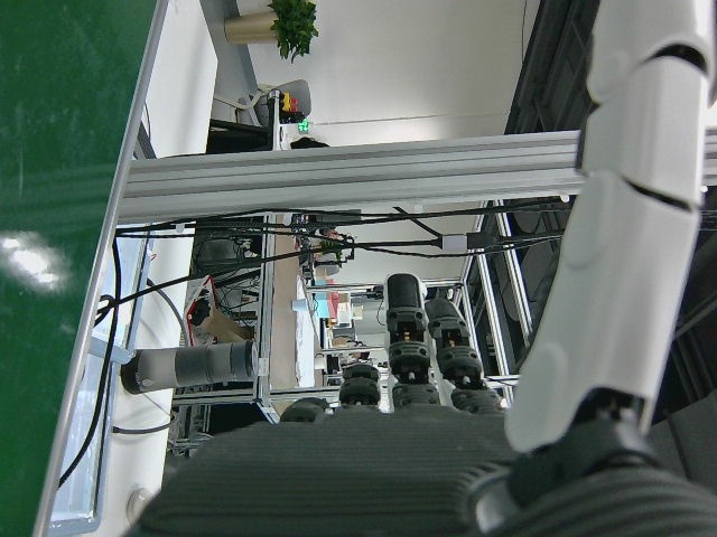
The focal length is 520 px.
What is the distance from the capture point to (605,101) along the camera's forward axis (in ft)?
0.244

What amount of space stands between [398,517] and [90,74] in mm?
330

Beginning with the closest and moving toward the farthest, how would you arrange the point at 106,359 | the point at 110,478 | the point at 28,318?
the point at 28,318, the point at 106,359, the point at 110,478

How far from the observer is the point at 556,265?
0.249ft

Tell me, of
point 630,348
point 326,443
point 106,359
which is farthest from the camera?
point 106,359

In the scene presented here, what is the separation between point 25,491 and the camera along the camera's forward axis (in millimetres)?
223

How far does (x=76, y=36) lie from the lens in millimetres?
297

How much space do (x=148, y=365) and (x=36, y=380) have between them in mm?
729

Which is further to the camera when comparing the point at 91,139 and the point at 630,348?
the point at 91,139

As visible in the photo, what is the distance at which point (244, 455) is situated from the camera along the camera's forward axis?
0.084m

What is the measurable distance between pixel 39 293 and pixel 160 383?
73.8 cm

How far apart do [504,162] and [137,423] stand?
2.678 ft

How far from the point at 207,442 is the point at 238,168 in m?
0.443

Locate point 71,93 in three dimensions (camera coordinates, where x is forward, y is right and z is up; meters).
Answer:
(0.287, -0.160, 0.100)

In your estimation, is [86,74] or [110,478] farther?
[110,478]

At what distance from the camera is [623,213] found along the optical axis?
6.7 cm

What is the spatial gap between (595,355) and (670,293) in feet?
0.040

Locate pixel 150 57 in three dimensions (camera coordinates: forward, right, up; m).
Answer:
(0.411, -0.166, 0.170)

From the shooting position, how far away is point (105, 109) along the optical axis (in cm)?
32.7

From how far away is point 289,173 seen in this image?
1.636 feet

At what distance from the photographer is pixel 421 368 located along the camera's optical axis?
20.7 cm

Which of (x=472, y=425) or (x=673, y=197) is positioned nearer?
(x=673, y=197)

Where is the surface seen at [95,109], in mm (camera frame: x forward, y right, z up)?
(314, -160, 99)
